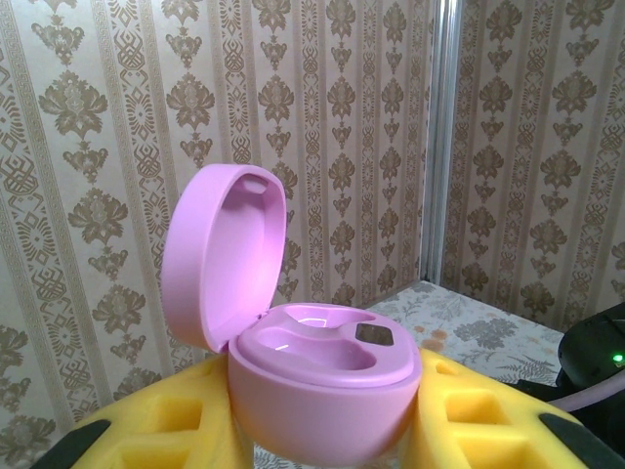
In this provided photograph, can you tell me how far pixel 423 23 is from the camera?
783 mm

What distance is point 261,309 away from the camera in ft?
0.343

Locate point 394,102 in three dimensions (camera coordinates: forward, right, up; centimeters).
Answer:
(78.0, 16.1, 27.3)

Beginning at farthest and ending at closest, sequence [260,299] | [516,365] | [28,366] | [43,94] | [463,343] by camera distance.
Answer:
[463,343] → [516,365] → [28,366] → [43,94] → [260,299]

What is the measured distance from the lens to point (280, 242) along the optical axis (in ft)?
0.379

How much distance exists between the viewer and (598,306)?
709 millimetres

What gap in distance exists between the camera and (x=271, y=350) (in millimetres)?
70

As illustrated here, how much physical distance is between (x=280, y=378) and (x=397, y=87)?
80.6 cm

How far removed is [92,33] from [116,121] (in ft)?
0.326

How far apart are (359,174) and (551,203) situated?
0.375 meters

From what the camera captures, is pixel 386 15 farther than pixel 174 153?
Yes

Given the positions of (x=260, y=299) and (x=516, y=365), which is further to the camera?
(x=516, y=365)

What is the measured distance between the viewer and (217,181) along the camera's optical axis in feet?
0.232

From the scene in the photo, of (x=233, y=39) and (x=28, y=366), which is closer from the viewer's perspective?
(x=28, y=366)

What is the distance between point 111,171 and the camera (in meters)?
0.485

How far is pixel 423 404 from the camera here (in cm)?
6.5

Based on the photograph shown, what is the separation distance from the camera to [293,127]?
2.109 feet

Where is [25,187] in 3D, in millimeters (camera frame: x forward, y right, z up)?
(433, -334, 55)

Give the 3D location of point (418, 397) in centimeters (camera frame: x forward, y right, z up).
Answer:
(6.7, 1.8, -2.9)

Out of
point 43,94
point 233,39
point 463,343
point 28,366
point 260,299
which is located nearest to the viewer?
point 260,299

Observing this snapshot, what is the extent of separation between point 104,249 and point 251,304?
1.563 feet

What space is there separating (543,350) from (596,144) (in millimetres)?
371

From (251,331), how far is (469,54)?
0.882 meters
